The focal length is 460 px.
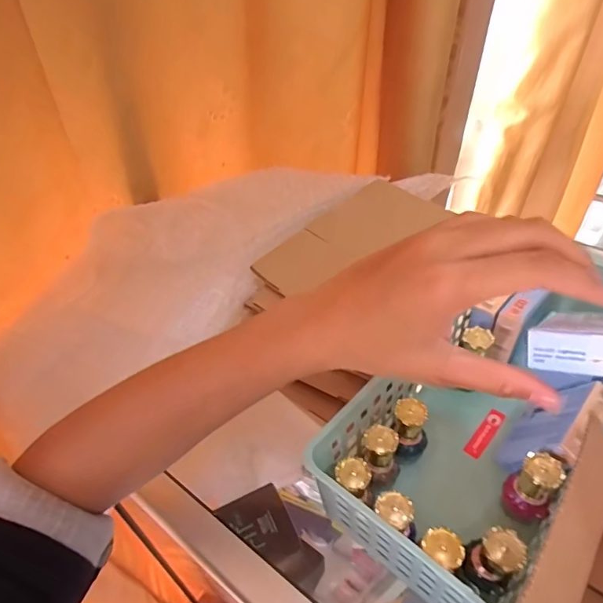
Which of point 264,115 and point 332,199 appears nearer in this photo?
point 332,199

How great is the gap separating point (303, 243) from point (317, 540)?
0.681 metres

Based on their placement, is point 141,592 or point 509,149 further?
point 509,149

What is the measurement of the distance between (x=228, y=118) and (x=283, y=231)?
0.193 metres

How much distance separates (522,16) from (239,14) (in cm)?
55.4

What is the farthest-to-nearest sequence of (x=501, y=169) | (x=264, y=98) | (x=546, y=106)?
(x=501, y=169) > (x=546, y=106) > (x=264, y=98)

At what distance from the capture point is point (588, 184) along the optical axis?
1.313 m

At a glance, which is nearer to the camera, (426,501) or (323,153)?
(426,501)

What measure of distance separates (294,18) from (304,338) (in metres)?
0.425

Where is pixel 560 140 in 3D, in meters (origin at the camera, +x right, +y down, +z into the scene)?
(0.527, -0.329, 0.985)

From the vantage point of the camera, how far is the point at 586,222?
6.279 feet

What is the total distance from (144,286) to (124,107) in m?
0.190

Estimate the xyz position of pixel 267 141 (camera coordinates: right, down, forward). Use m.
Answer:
(-0.048, -0.211, 0.615)

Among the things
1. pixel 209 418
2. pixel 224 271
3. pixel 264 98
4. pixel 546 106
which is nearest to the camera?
pixel 209 418

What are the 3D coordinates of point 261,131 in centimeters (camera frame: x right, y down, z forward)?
(-5.5, -21.9, 60.1)

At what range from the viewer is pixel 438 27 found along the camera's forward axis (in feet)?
1.639

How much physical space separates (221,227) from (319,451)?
249mm

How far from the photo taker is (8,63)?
0.419m

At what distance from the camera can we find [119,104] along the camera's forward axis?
462mm

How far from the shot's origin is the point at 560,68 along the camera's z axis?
2.713 feet

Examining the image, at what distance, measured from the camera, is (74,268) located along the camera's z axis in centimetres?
46.0

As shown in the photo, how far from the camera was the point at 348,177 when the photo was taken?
1.890 feet

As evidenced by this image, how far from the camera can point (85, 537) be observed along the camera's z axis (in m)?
0.258
